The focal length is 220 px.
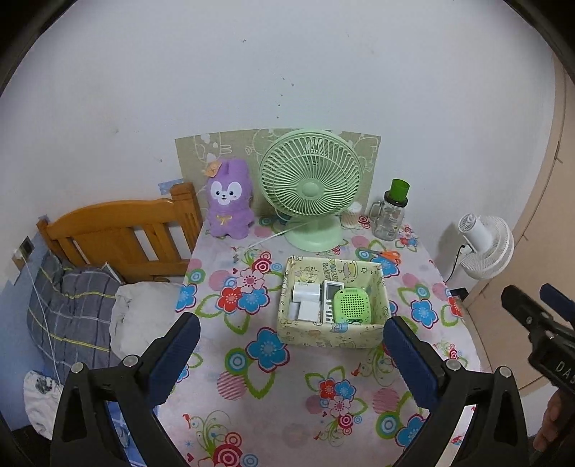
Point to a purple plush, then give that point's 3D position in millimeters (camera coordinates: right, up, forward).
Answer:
(229, 199), at (-165, 138, 568)

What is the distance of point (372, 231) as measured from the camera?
672 mm

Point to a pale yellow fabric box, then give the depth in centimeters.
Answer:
(325, 336), 35.8 centimeters

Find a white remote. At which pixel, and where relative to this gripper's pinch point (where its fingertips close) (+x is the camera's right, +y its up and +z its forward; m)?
(330, 300), offset (0.081, -0.064, 0.303)

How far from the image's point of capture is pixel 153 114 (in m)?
0.442

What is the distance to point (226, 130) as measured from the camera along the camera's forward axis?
517mm

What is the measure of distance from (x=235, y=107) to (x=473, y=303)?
1.753m

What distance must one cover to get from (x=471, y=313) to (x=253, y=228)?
5.212 feet

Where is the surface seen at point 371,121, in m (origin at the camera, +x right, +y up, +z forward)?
(0.231, 0.370, 0.520)

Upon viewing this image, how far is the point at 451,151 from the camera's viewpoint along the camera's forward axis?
57.0cm

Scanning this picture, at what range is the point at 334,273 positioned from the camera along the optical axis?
46.3 cm

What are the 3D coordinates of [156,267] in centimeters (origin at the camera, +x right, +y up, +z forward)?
(-55.7, -6.8, 79.7)

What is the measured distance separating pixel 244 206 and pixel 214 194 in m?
0.092

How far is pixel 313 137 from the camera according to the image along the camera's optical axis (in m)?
0.367

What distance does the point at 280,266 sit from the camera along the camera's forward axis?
562mm

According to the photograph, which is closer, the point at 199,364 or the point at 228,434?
the point at 228,434

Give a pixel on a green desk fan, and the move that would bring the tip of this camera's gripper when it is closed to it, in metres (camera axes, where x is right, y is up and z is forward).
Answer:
[309,187], offset (0.039, 0.160, 0.289)

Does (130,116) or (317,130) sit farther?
(130,116)

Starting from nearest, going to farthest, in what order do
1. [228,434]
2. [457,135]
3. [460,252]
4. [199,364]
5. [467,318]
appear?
[228,434] → [199,364] → [457,135] → [460,252] → [467,318]

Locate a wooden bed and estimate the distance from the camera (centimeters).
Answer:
(119, 240), 68.6 centimeters

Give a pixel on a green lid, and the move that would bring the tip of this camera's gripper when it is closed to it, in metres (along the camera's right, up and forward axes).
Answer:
[399, 190], offset (0.295, 0.198, 0.397)

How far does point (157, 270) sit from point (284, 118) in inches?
29.67

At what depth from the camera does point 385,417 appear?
0.960 feet
